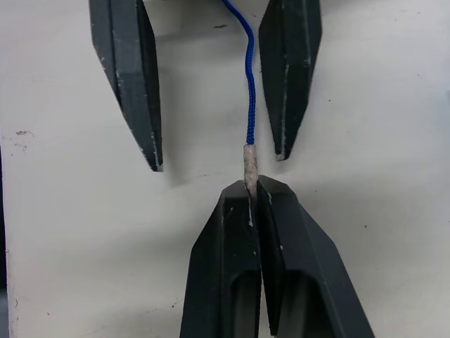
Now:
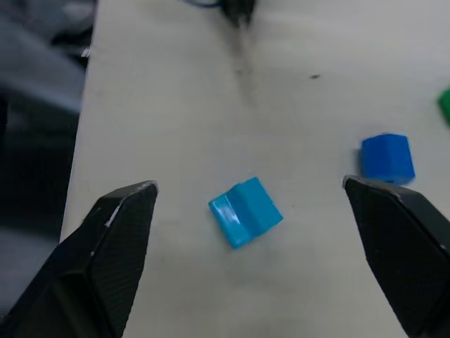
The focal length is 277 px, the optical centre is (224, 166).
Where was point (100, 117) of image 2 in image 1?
[31, 178]
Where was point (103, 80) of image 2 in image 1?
[22, 121]
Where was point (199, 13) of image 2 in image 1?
out of view
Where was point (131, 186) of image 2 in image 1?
on the gripper
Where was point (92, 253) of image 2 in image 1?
on the gripper
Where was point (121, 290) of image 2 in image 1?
on the gripper
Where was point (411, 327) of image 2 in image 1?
on the gripper
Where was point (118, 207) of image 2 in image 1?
on the gripper
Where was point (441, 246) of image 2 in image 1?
on the gripper
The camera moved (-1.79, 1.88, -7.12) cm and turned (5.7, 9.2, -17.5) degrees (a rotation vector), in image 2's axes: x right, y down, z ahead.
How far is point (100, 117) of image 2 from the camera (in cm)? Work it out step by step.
Same point in image 1: (31, 178)
Lens distortion: small
Without the rotation = (31, 178) rotated by (-5.7, -9.2, 17.5) degrees = (-41, 135)
Parallax in x = -41 - 100 = -141 px
Pixels from centre = -41 - 224 = -265 px
Depth = (focal length · move right - pixels from centre · move ahead) / parallax = (277 · (-1.79) - (-265) · (-7.12)) / (-141) = (-495.83 - 1886.8) / (-141) = -2382.63 / (-141) = 16.9 cm
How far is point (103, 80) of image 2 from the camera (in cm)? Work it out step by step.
Same point in image 1: (22, 121)
Lens distortion: small
Without the rotation = (22, 121) rotated by (-5.7, -9.2, 17.5) degrees = (-26, 72)
Parallax in x = -26 - 103 = -129 px
Pixels from centre = -26 - 224 = -250 px
Depth = (focal length · move right - pixels from centre · move ahead) / parallax = (277 · (-1.79) - (-250) · (-7.12)) / (-129) = (-495.83 - 1780) / (-129) = -2275.83 / (-129) = 17.6 cm
